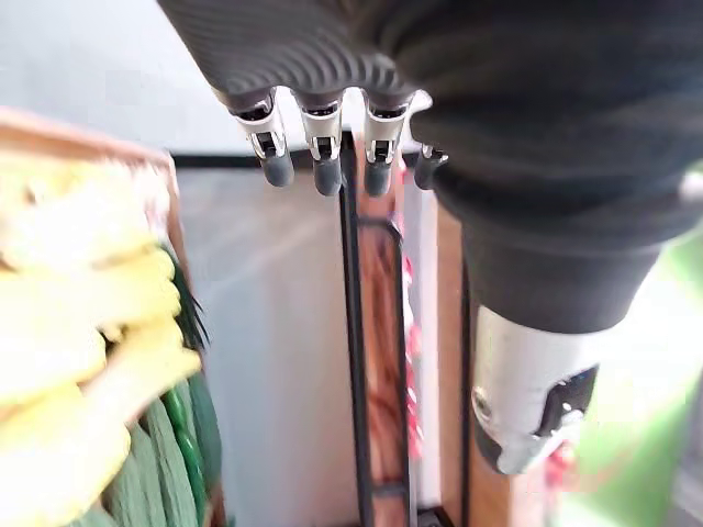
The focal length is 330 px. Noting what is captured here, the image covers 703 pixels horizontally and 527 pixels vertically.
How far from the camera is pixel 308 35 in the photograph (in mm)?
68

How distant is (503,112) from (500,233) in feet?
0.074

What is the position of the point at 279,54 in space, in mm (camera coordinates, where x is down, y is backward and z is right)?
(-49, -75, -18)

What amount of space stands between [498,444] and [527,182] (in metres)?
0.078

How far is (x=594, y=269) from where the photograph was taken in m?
0.064

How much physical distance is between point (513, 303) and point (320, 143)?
0.129 m

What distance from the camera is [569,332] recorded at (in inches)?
2.89

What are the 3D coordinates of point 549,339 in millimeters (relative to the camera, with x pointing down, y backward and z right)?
(15, -76, 43)

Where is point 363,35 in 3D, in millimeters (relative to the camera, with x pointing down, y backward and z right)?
(-43, -60, 0)

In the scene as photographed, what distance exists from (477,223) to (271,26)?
0.058 m

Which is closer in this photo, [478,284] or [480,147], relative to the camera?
[480,147]

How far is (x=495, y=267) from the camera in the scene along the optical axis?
0.241ft

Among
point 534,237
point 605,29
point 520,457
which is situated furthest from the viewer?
point 520,457

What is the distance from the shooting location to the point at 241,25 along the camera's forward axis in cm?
6.8

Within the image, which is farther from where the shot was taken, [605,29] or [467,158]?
[467,158]

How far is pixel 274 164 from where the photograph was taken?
0.552ft

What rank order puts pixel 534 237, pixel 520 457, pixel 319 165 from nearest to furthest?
1. pixel 534 237
2. pixel 520 457
3. pixel 319 165

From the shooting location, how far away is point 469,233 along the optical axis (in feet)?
0.243

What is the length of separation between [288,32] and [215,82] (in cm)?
3.3

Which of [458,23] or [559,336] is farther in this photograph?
[559,336]

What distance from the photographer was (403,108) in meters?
0.131

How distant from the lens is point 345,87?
0.283 ft
